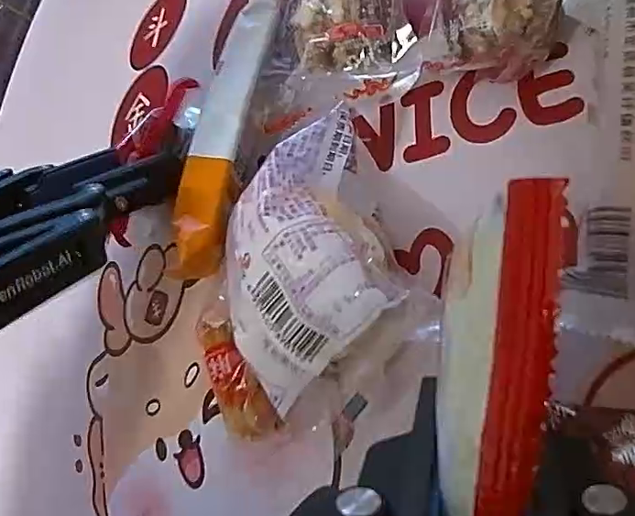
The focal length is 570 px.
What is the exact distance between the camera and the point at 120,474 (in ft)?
0.842

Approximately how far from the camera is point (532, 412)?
0.069 meters

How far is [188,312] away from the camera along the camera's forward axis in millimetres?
246

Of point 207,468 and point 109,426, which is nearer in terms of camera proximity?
point 207,468

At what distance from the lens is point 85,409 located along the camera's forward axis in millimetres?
286

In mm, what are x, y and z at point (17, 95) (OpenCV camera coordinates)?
(-318, -156, 500)

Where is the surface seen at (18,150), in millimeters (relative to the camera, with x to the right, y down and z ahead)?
(-274, -89, 446)

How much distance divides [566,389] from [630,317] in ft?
0.106

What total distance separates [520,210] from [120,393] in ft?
0.807

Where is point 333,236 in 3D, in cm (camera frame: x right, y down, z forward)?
(0.4, -0.6, 15.5)

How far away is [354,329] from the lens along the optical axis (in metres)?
0.151

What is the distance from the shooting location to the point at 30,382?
13.23 inches

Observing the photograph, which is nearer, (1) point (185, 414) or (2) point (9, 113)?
(1) point (185, 414)

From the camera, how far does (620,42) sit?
0.369 ft

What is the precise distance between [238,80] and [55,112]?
0.279 meters

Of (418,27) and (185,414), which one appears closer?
(418,27)

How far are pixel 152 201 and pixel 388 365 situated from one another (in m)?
0.118

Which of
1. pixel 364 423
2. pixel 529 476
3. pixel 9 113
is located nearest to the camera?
pixel 529 476

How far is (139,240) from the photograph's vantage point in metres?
0.283

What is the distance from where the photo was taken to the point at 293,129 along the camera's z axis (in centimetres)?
21.5

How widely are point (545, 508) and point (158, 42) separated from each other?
1.117ft

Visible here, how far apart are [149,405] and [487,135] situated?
0.190m

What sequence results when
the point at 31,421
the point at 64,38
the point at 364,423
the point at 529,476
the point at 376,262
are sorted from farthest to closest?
1. the point at 64,38
2. the point at 31,421
3. the point at 364,423
4. the point at 376,262
5. the point at 529,476
